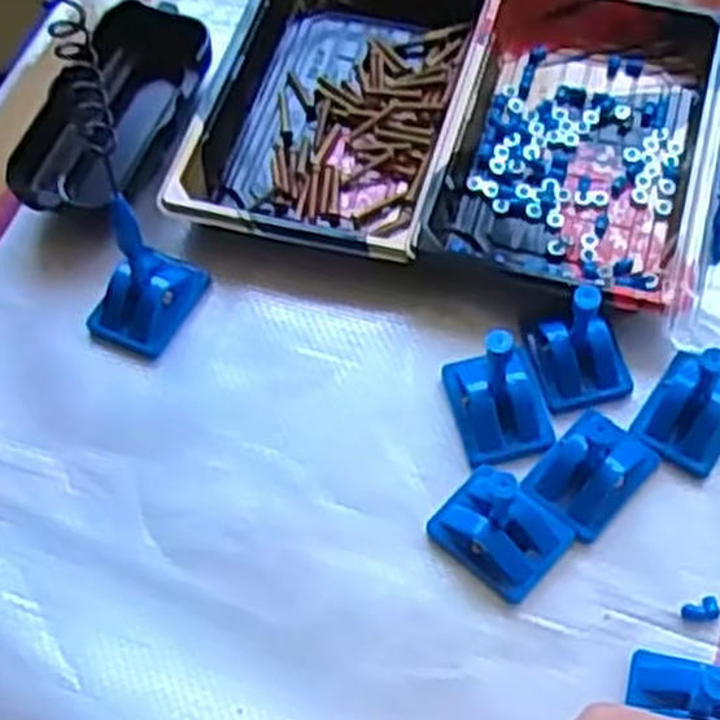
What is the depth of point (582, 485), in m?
0.365
